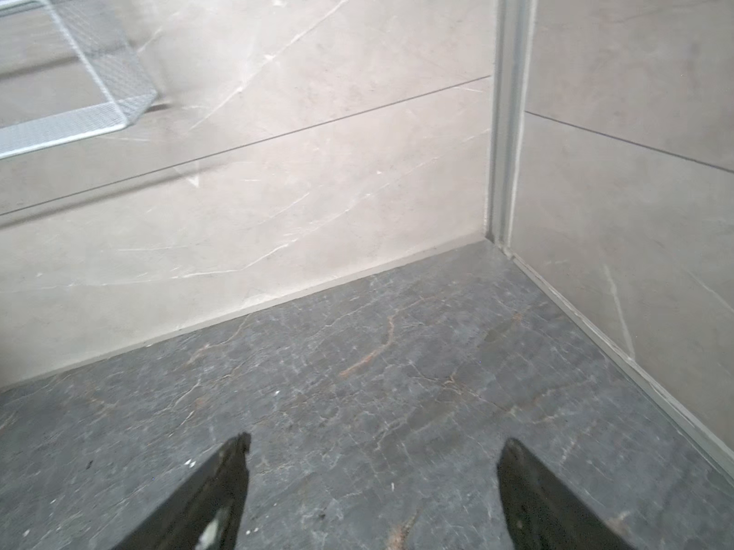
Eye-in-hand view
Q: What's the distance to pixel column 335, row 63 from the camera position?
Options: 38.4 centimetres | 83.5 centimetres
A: 38.4 centimetres
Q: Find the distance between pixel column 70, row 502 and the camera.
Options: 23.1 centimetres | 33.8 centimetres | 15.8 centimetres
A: 33.8 centimetres
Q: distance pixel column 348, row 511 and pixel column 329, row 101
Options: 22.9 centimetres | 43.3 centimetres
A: 43.3 centimetres
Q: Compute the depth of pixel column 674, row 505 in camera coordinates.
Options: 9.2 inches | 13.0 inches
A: 9.2 inches
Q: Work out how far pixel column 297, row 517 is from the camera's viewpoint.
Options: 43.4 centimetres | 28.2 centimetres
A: 28.2 centimetres
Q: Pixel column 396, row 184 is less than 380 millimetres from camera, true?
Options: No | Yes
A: No
